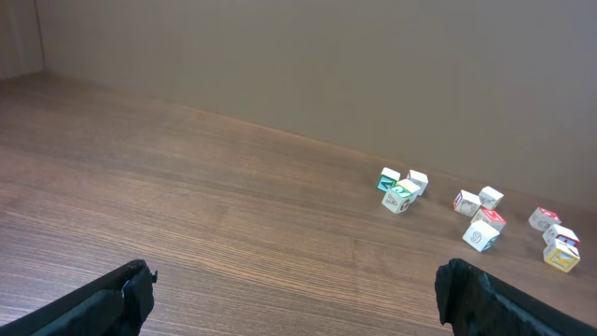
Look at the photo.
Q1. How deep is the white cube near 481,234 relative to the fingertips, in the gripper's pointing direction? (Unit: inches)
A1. 10.4

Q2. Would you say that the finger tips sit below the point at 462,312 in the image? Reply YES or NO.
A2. NO

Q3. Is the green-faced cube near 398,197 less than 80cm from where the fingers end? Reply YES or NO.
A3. YES

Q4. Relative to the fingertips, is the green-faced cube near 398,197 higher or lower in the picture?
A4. higher

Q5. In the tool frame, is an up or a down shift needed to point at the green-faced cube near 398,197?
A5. down

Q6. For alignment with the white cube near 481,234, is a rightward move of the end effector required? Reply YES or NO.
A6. YES

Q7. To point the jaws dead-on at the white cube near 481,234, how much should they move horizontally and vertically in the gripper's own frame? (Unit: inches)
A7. right by 10.0, down by 7.6

